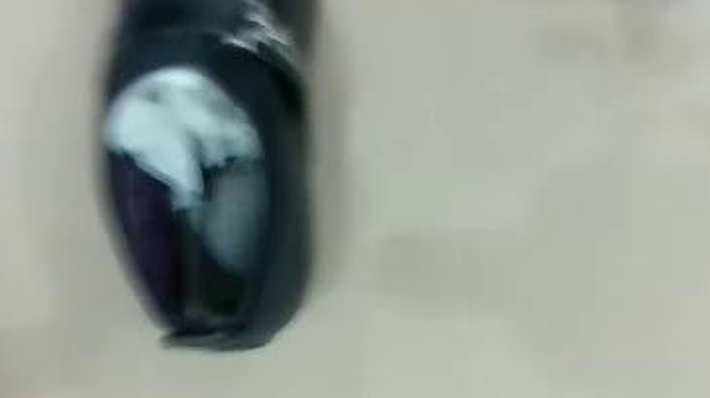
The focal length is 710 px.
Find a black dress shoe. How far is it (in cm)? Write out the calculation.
Pixel: (204, 130)
Edges: (112, 61), (306, 66)
Span in pixels = √((306 − 112)² + (66 − 61)²) = 194 px
Real span ≈ 7.6 cm
Depth = focal length × real span / span in pixels = 710 × 7.6 / 194 = 27.8 cm
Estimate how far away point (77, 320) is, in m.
0.37
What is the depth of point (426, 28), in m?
0.33
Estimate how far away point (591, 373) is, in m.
0.34
